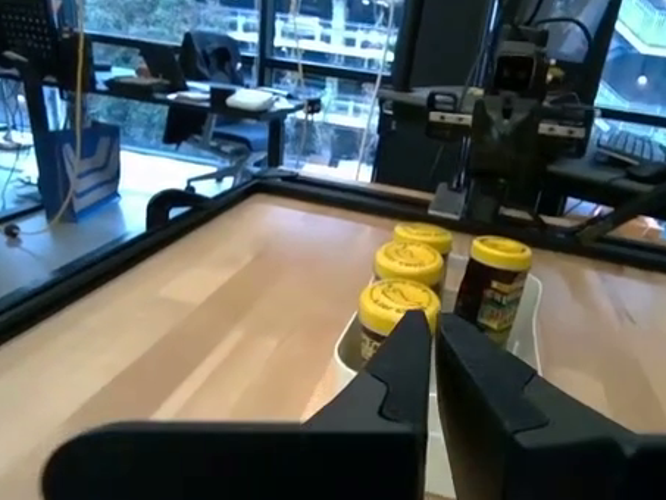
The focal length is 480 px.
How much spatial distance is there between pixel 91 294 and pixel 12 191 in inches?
121.56

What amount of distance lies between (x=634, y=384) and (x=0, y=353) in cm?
52.3

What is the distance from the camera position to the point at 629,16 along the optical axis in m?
2.983

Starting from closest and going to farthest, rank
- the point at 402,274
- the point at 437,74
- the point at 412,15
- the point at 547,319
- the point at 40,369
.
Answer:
the point at 402,274
the point at 40,369
the point at 547,319
the point at 412,15
the point at 437,74

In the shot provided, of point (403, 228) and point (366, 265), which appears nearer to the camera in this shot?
point (403, 228)

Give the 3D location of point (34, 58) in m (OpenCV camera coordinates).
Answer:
(-1.258, -0.813, 2.119)

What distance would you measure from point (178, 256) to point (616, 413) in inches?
18.29

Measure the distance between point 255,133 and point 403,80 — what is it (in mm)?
2074

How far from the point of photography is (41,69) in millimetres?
2121

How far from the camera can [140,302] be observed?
0.463m

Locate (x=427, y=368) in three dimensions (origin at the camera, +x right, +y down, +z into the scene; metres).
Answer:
(0.015, 0.019, 0.075)

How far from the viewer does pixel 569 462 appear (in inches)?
1.65

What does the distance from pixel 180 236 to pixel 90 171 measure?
8.299 ft

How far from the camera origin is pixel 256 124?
3001mm

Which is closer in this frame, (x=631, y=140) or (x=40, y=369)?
(x=40, y=369)

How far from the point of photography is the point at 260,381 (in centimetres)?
37.3

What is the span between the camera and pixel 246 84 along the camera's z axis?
3552 millimetres

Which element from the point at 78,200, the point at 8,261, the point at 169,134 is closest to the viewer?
the point at 8,261

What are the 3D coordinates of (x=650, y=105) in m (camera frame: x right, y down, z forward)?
(2.207, -1.009, 3.107)

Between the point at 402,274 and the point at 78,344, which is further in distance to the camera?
the point at 78,344

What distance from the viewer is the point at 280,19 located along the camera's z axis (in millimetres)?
3386

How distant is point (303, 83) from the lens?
137.72 inches

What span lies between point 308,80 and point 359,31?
50.0 centimetres
